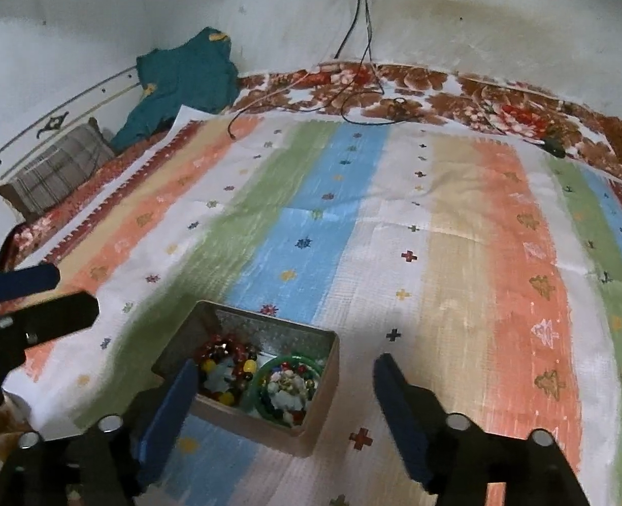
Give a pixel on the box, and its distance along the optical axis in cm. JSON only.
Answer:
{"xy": [316, 410], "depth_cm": 21.0}

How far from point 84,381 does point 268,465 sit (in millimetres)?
247

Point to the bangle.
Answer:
(290, 384)

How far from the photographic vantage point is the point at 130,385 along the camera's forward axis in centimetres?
27.3

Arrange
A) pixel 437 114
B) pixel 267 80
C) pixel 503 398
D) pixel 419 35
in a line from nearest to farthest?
1. pixel 503 398
2. pixel 437 114
3. pixel 419 35
4. pixel 267 80

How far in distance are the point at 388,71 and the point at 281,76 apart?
1.210 ft

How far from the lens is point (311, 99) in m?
0.855

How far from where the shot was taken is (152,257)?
435 millimetres

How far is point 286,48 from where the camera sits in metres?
0.970

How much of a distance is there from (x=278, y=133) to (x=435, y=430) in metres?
0.727

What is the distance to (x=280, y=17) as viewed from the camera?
34.91 inches

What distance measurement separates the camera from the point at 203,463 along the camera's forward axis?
0.211 m

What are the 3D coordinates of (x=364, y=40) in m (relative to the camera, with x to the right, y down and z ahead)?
(0.189, -0.719, 0.864)

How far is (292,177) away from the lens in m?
0.556

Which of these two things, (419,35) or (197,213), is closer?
(197,213)

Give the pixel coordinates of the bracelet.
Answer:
(223, 364)

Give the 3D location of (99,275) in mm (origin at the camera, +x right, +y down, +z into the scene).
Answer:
(-341, 28, 421)

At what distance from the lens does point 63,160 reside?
0.683 metres

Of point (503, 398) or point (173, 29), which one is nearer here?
point (503, 398)

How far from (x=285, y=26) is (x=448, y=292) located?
3.486 feet
